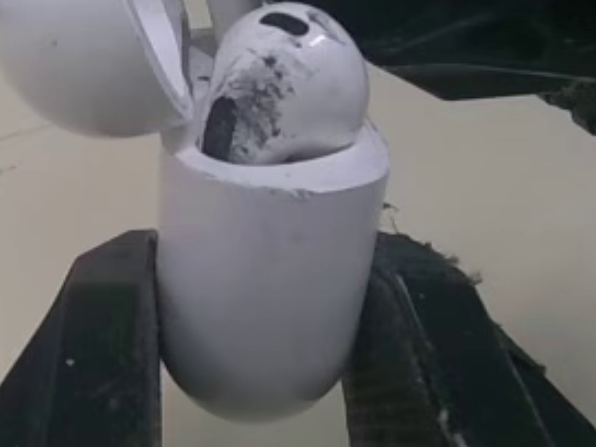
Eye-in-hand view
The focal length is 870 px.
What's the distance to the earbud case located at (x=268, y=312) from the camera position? 0.074 m
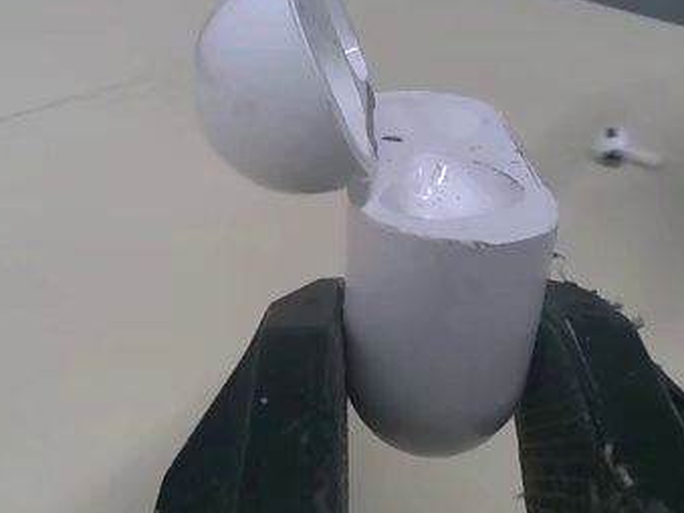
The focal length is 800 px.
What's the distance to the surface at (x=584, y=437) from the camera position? 0.067 m
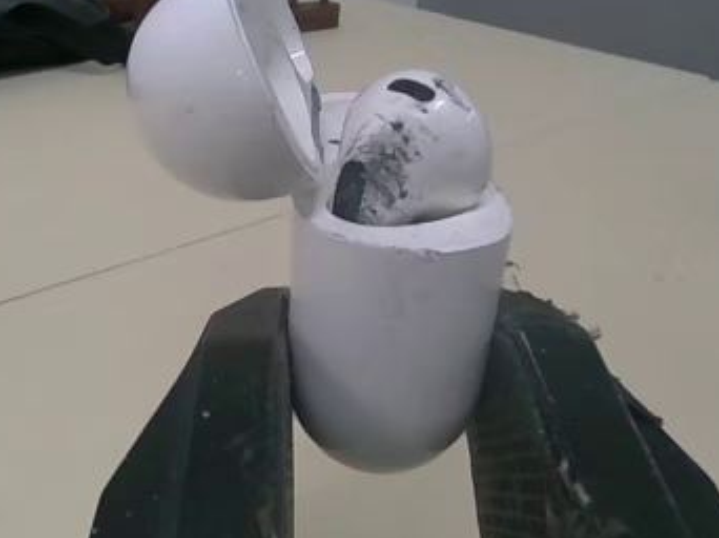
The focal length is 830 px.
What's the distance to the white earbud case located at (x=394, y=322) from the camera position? 0.075 m
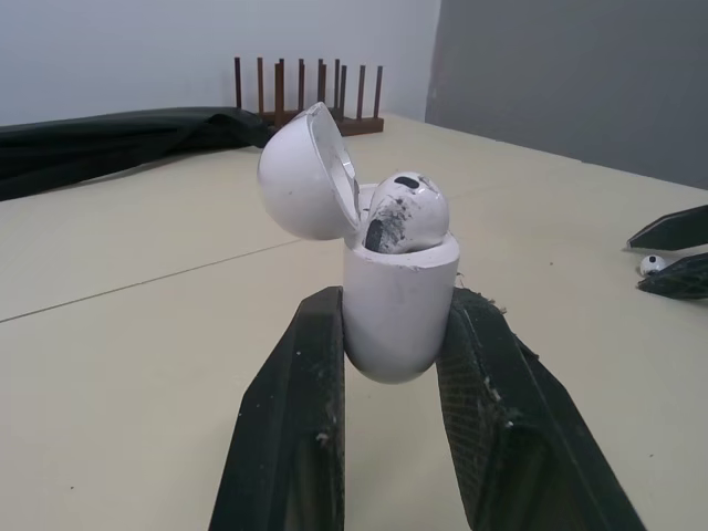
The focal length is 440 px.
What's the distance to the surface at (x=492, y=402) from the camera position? 0.061 m
